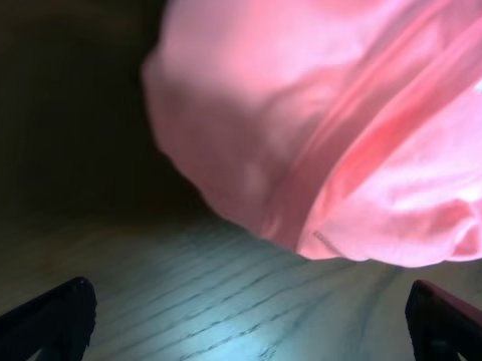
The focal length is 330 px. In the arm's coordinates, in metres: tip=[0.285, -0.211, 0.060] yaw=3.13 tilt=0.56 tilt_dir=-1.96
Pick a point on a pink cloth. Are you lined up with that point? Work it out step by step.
Pink cloth: at (403, 176)
Spot straight below the gripper: (214, 257)
Error right in the picture ≈ 0.084 m
Error up in the picture ≈ 0.040 m
Picture right, in the arm's axes = (cos(yaw), sin(yaw)) = (cos(3.13), sin(3.13)) = (-1.000, 0.012)
Picture up, in the arm's axes = (-sin(yaw), cos(yaw)) = (-0.012, -1.000)
Move = error right × picture right + error up × picture up = 0.084 × (-1.000, 0.012) + 0.040 × (-0.012, -1.000) = (-0.084, -0.039) m
Goal = tip + move = (0.285, -0.211) + (-0.084, -0.039) = (0.201, -0.250) m
Distance to move = √((-0.084)² + (-0.039)²) = 0.093 m
Lined up (within 0.02 m)? 0.093 ≥ 0.02, so no
